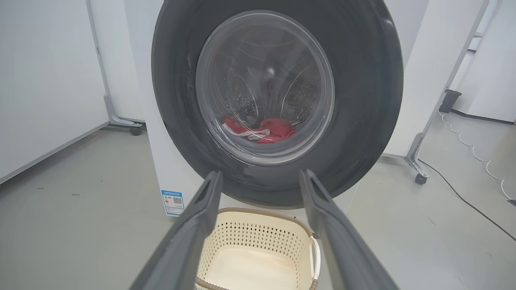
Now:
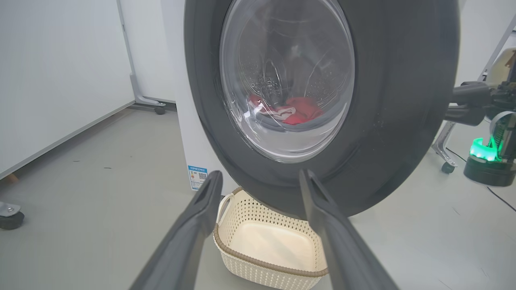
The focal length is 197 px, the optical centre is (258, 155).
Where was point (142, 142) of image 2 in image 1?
[115, 165]
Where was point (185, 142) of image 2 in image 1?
[157, 166]
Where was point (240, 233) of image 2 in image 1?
[217, 261]
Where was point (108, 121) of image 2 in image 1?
[79, 144]
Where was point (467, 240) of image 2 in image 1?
[444, 250]
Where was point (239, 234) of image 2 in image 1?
[216, 262]
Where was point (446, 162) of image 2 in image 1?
[418, 174]
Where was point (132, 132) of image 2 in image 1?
[105, 155]
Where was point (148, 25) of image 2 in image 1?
[123, 47]
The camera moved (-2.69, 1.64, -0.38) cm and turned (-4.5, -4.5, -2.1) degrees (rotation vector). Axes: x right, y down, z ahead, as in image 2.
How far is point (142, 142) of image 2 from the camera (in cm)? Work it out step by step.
In image 1: (115, 165)
Lens distortion: small
Corrected for the turn = (115, 165) rotated by (4.5, 4.5, 2.1) degrees = (137, 145)
Parallax in x = 137 − 142 = -5 px, too small to triangulate
Estimated depth ≈ 99.3 cm
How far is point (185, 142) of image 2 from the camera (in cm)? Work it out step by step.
In image 1: (157, 166)
Lens distortion: small
Corrected for the turn = (157, 166) rotated by (4.5, 4.5, 2.1) degrees = (176, 147)
Parallax in x = 176 − 185 = -9 px, too small to triangulate
Estimated depth ≈ 59.1 cm
